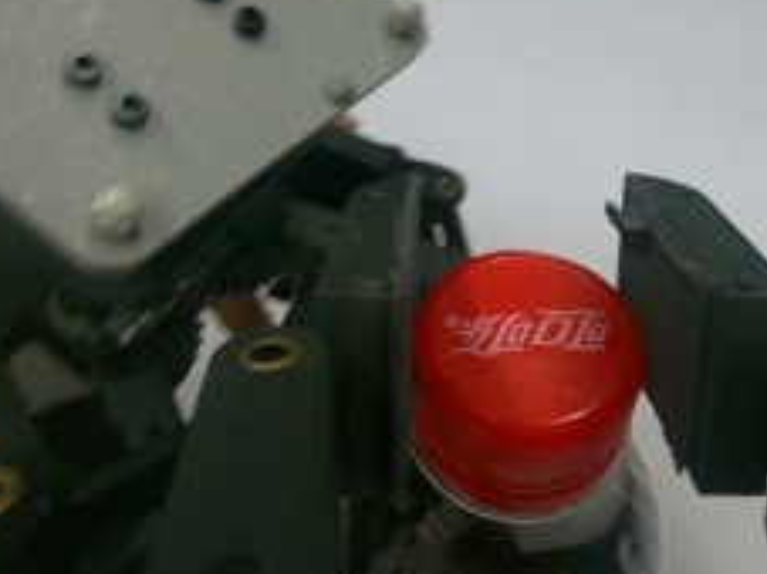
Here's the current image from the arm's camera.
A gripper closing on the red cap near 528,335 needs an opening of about 28 mm.
